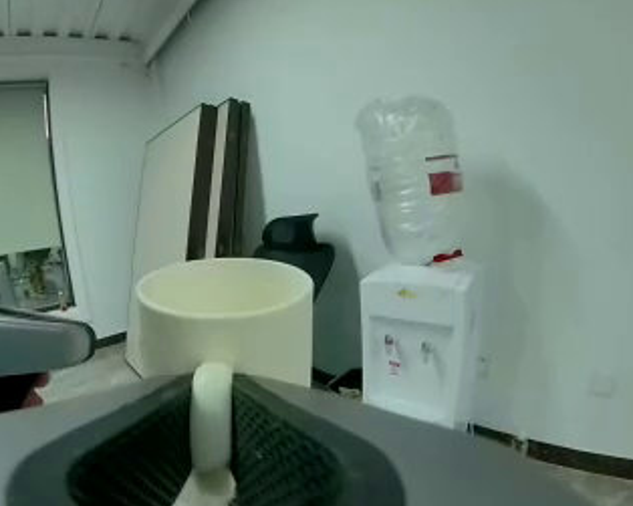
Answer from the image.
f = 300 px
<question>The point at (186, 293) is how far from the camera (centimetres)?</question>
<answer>12.9 centimetres</answer>
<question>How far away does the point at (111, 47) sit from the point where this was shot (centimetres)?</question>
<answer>185.3 centimetres</answer>
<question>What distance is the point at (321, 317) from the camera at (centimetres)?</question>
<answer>161.0 centimetres</answer>
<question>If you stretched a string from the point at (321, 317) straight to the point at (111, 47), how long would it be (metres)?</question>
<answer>2.700 metres</answer>
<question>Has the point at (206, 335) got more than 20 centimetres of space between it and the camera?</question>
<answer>no</answer>
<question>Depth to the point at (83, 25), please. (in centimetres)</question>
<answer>151.1 centimetres</answer>
